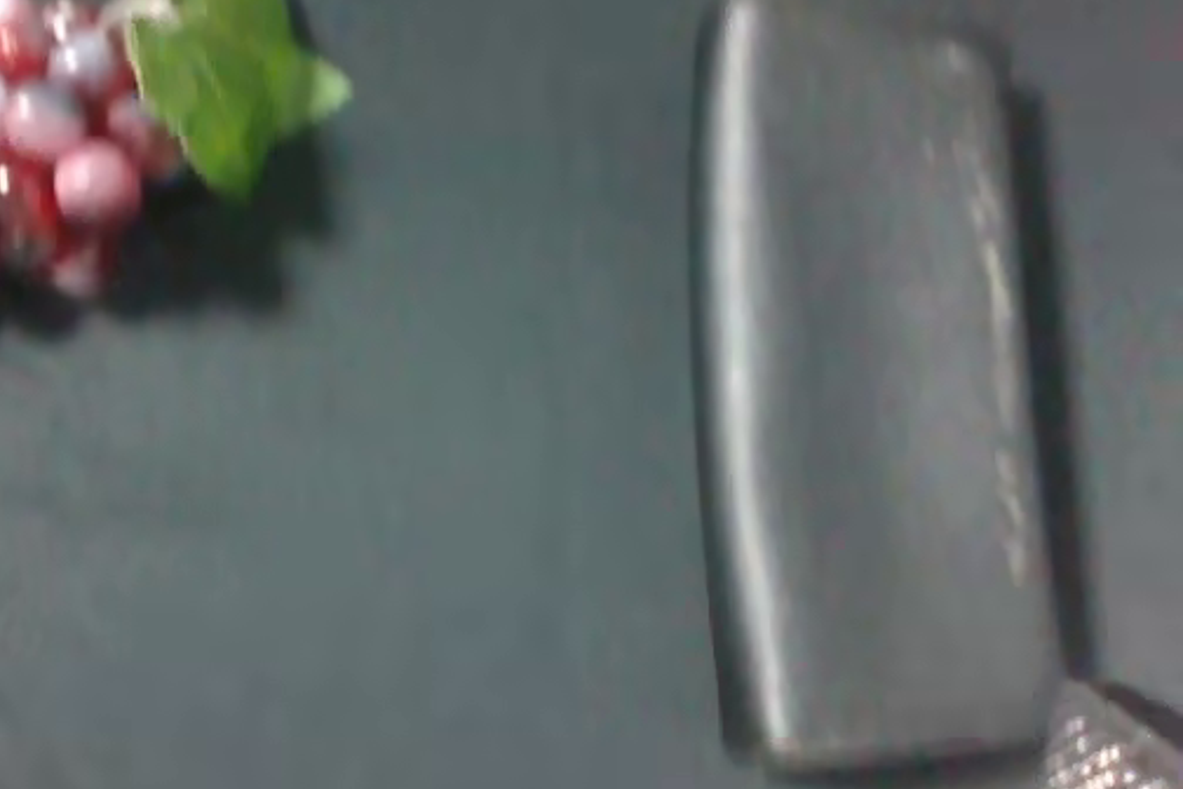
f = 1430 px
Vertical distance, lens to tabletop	34.4 cm.
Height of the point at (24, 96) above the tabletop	5.6 cm.
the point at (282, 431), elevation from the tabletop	0.0 cm.
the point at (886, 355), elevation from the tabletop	3.5 cm.
